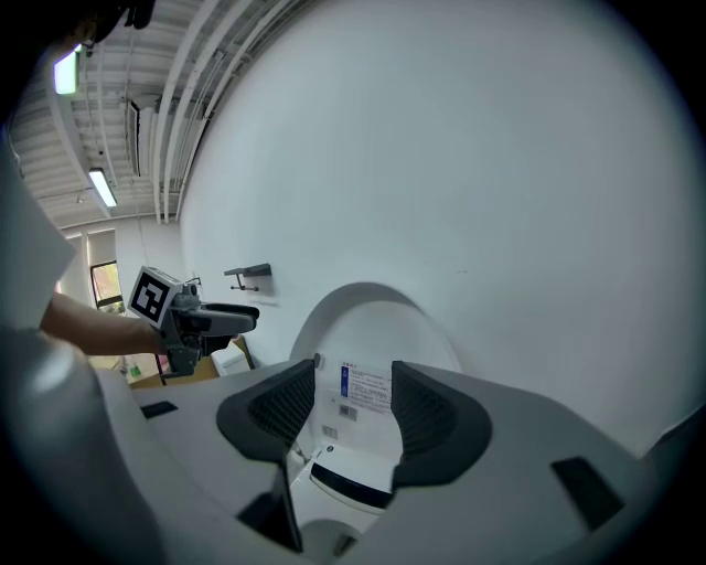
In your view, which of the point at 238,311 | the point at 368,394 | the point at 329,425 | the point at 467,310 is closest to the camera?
the point at 238,311

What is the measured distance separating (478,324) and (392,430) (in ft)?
0.96

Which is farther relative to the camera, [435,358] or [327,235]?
[327,235]

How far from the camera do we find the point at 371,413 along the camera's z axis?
31.4 centimetres

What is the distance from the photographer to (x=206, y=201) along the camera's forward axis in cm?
105.0

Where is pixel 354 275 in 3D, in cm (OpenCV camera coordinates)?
(0.7, -1.3, 41.2)

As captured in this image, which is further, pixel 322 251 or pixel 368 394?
pixel 322 251

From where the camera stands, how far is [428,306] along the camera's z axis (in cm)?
32.4

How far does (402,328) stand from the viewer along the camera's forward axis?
11.36 inches

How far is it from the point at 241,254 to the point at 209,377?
2.579 ft

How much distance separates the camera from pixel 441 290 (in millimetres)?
304

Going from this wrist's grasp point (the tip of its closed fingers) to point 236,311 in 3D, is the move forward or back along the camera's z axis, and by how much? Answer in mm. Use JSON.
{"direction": "forward", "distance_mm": 142}

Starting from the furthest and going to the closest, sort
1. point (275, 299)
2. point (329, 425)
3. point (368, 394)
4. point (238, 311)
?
point (275, 299), point (329, 425), point (368, 394), point (238, 311)

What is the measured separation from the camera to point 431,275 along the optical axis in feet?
1.02

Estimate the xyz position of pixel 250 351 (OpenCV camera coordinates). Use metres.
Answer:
(-0.659, 0.465, 0.945)

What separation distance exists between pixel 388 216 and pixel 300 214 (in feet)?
0.93

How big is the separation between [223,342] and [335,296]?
0.738 ft

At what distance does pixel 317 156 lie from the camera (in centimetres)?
40.9

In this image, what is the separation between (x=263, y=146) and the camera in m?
0.54

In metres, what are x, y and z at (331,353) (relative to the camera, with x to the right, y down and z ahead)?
(-0.047, 0.168, 0.362)

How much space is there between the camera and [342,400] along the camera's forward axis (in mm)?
348

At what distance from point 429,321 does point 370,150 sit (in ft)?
1.26

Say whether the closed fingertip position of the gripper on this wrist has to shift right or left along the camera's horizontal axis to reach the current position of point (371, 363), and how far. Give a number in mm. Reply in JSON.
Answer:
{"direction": "right", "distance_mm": 47}

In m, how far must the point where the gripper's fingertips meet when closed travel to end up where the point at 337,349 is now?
0.27

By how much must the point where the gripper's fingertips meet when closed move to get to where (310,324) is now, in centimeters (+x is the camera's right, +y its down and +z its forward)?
(-8.4, 4.5, 24.6)

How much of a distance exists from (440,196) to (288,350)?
2.435 feet

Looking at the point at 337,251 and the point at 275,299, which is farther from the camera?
the point at 275,299
